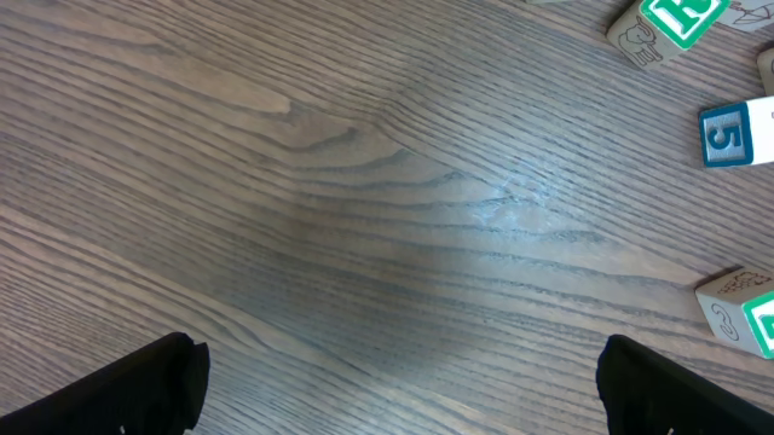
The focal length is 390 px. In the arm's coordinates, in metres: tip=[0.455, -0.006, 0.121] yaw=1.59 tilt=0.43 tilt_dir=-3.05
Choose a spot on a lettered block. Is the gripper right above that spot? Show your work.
Lettered block: at (738, 296)
Going straight down, the gripper lands at: (394, 272)
Error right in the image ≈ 0.170 m
Error up in the image ≈ -0.006 m
Image right, in the arm's axes = (cos(yaw), sin(yaw)) = (cos(1.59), sin(1.59)) = (-0.019, 1.000)
Image up, in the arm's axes = (-sin(yaw), cos(yaw)) = (-1.000, -0.019)
Move = error right × image right + error up × image up = 0.170 × (-0.019, 1.000) + (-0.006) × (-1.000, -0.019) = (0.003, 0.170) m
Target = tip + move = (0.455, -0.006) + (0.003, 0.170) = (0.458, 0.164) m
Length of the move = √(0.003² + 0.170²) = 0.170 m
Lined up (within 0.02 m)? 0.170 ≥ 0.02, so no
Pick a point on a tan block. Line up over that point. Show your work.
Tan block: at (646, 46)
Going straight down, the gripper lands at: (394, 272)
Error right in the image ≈ 0.123 m
Error up in the image ≈ 0.117 m
Image right, in the arm's axes = (cos(yaw), sin(yaw)) = (cos(1.59), sin(1.59)) = (-0.019, 1.000)
Image up, in the arm's axes = (-sin(yaw), cos(yaw)) = (-1.000, -0.019)
Move = error right × image right + error up × image up = 0.123 × (-0.019, 1.000) + 0.117 × (-1.000, -0.019) = (-0.119, 0.121) m
Target = tip + move = (0.455, -0.006) + (-0.119, 0.121) = (0.336, 0.115) m
Length of the move = √((-0.119)² + 0.121²) = 0.170 m
Lined up already (within 0.02 m)? 0.170 ≥ 0.02, so no
